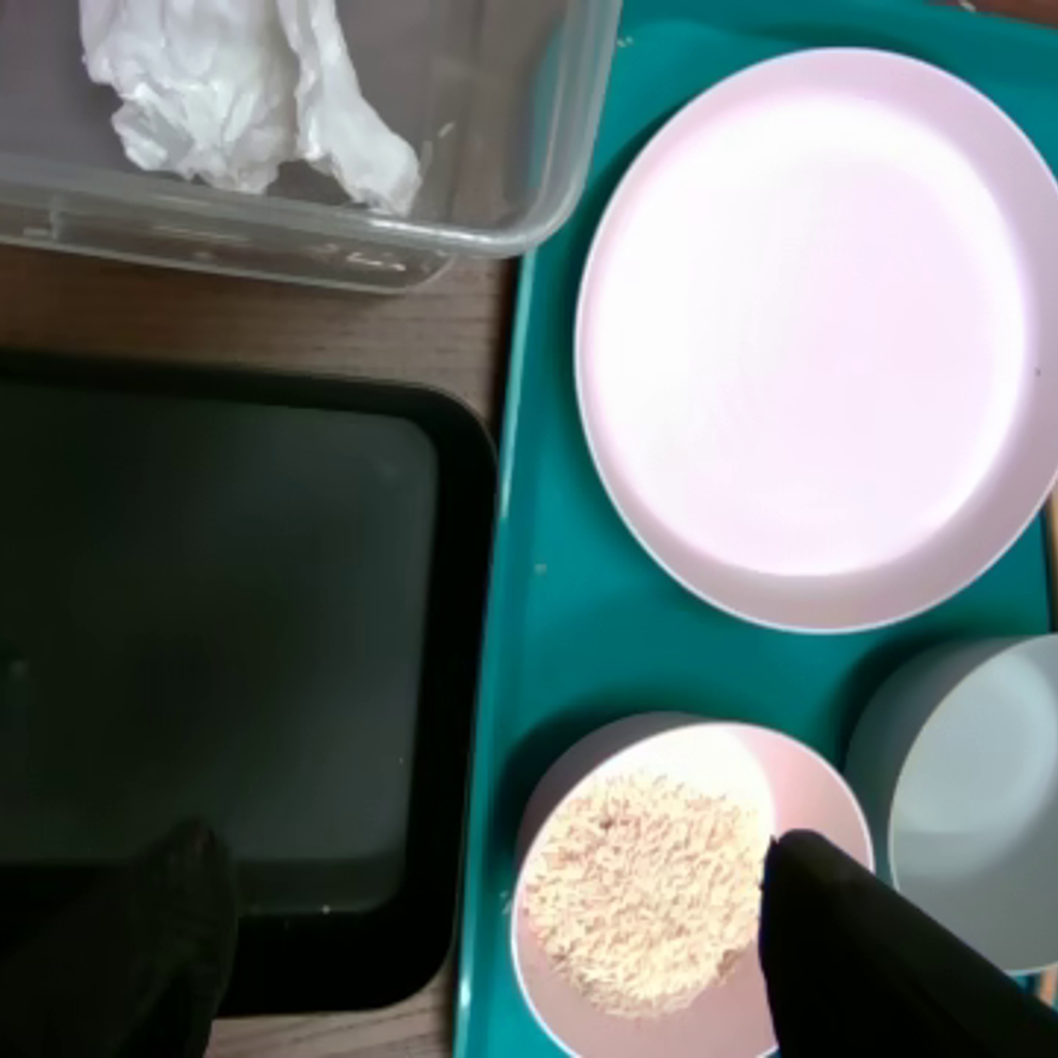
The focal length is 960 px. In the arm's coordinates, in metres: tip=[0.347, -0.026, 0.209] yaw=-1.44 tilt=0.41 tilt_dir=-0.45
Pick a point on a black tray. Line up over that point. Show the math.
Black tray: pixel (1, 615)
Spot straight below the gripper: (344, 560)
Gap right in the picture ≈ -0.102 m
Gap up in the picture ≈ -0.014 m
Picture right, in the arm's axes = (cos(yaw), sin(yaw)) = (cos(-1.44), sin(-1.44)) = (0.130, -0.991)
Picture up, in the arm's axes = (-sin(yaw), cos(yaw)) = (0.991, 0.130)
Move = gap right × picture right + gap up × picture up = -0.102 × (0.130, -0.991) + (-0.014) × (0.991, 0.130) = (-0.027, 0.099) m
Target = tip + move = (0.347, -0.026) + (-0.027, 0.099) = (0.320, 0.073) m
Length of the move = √((-0.027)² + 0.099²) = 0.103 m
Lined up to begin with (within 0.02 m)? 0.103 ≥ 0.02, so no
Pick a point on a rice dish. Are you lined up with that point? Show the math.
Rice dish: pixel (662, 880)
Spot straight below the gripper: (344, 560)
Gap right in the picture ≈ 0.103 m
Gap up in the picture ≈ -0.108 m
Picture right, in the arm's axes = (cos(yaw), sin(yaw)) = (cos(-1.44), sin(-1.44)) = (0.130, -0.991)
Picture up, in the arm's axes = (-sin(yaw), cos(yaw)) = (0.991, 0.130)
Move = gap right × picture right + gap up × picture up = 0.103 × (0.130, -0.991) + (-0.108) × (0.991, 0.130) = (-0.094, -0.116) m
Target = tip + move = (0.347, -0.026) + (-0.094, -0.116) = (0.253, -0.142) m
Length of the move = √((-0.094)² + (-0.116)²) = 0.149 m
Lined up (within 0.02 m)? 0.149 ≥ 0.02, so no
